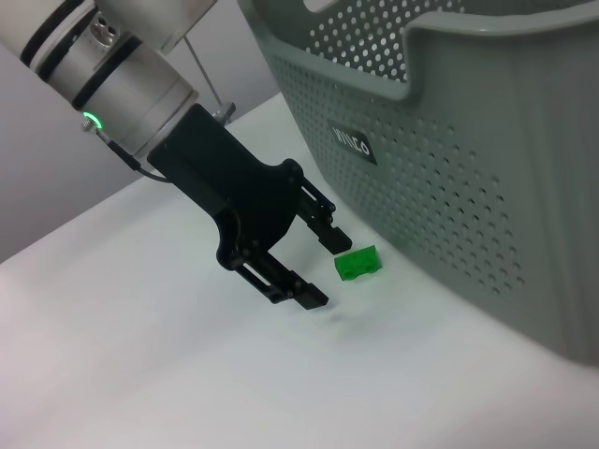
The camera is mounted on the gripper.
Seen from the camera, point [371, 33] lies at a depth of 52.6 centimetres.
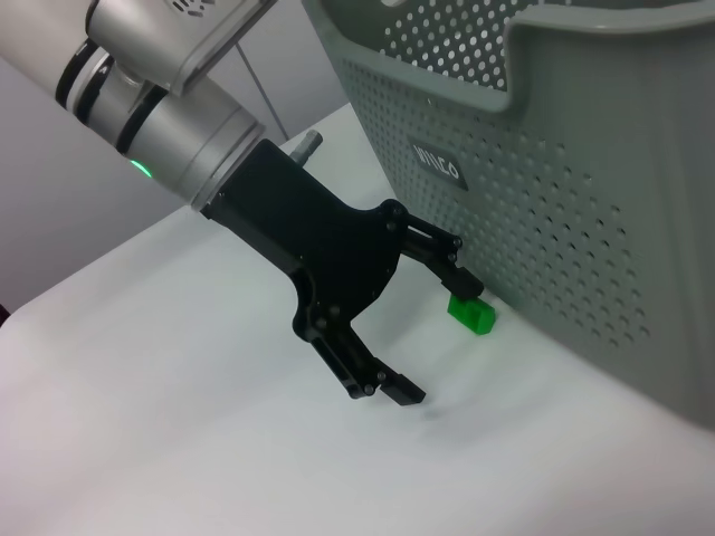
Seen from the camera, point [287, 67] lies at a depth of 77.2 centimetres.
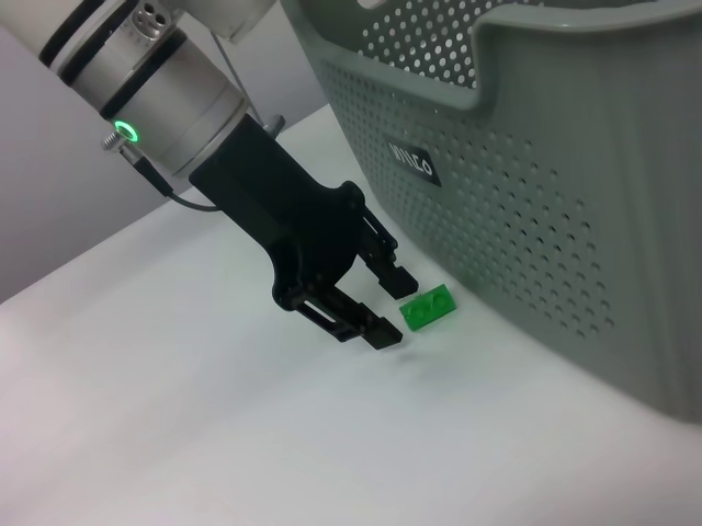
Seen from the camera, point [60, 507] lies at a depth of 41.3 centimetres.
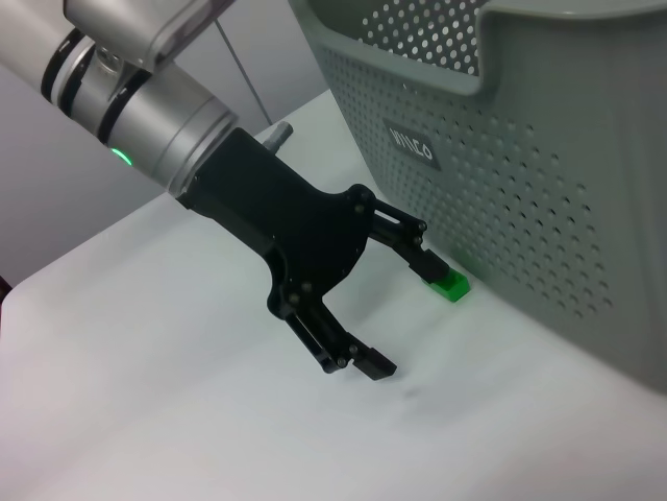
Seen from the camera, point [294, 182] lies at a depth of 30.4 centimetres.
